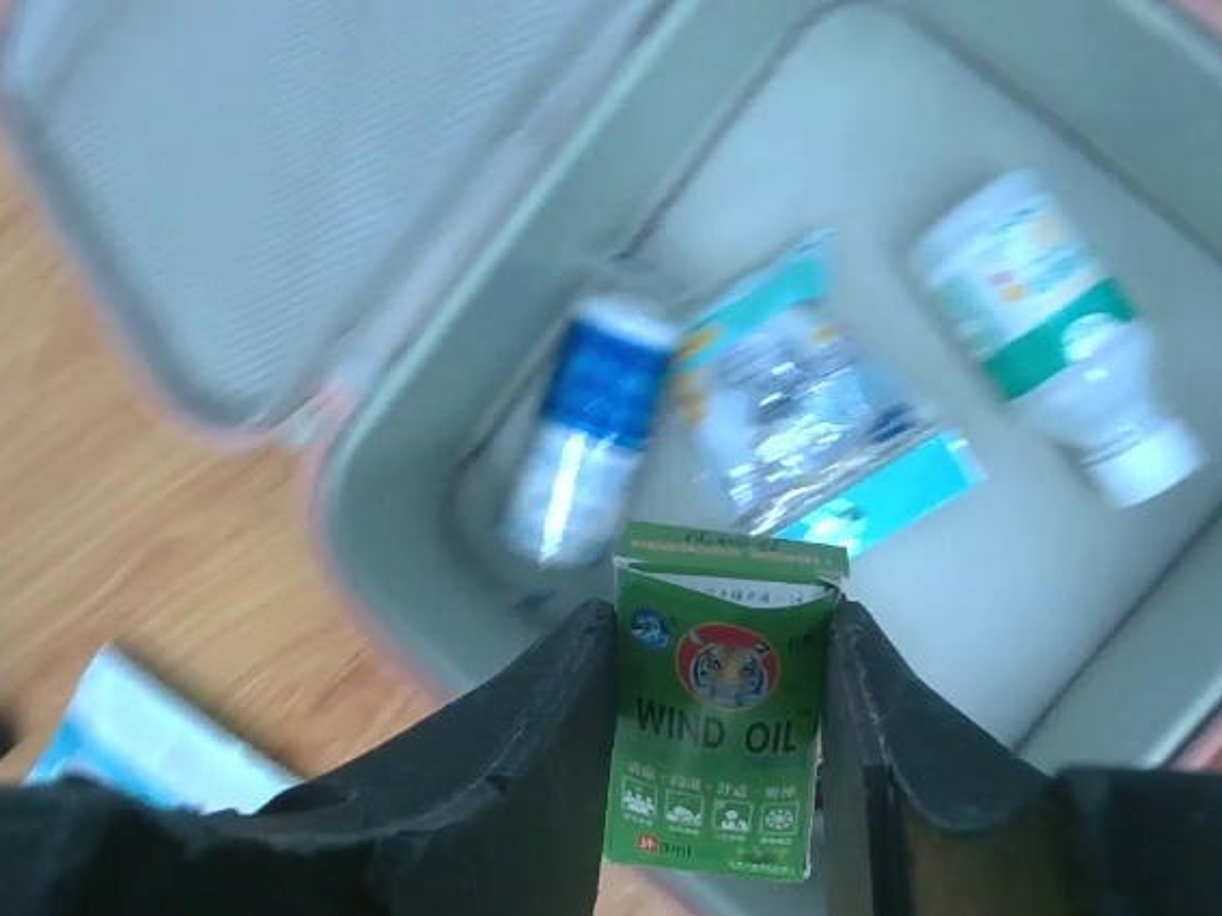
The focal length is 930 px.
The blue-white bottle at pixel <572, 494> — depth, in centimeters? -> about 28.4 cm
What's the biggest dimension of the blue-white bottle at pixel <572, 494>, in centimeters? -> about 9.1 cm
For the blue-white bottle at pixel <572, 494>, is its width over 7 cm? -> no
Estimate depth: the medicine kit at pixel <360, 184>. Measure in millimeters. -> about 247 mm
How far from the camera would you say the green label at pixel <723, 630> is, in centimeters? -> about 12.8 cm
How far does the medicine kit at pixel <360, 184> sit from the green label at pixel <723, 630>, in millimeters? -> about 188 mm
